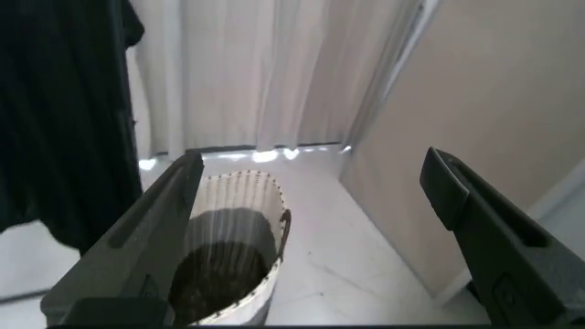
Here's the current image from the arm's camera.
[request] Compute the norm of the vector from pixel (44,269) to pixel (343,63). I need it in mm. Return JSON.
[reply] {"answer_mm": 1611}
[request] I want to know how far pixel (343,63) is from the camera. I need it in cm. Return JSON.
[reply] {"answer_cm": 165.0}
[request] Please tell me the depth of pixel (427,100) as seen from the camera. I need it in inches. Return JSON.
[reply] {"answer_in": 48.8}
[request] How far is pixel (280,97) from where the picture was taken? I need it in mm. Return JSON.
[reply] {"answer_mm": 1618}
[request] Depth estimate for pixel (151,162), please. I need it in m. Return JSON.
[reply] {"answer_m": 1.514}
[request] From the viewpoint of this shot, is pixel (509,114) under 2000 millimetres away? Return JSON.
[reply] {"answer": true}
